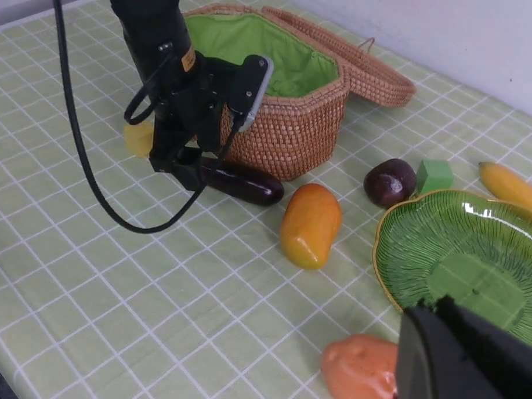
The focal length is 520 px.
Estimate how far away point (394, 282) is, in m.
0.596
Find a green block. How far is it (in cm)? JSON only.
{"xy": [434, 171], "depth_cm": 69.3}
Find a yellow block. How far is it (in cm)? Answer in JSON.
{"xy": [137, 134], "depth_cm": 71.9}
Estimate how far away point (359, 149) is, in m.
0.772
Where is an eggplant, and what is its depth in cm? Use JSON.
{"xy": [390, 181], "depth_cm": 65.4}
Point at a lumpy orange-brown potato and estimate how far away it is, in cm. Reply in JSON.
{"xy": [359, 358], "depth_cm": 47.3}
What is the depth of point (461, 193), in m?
0.654
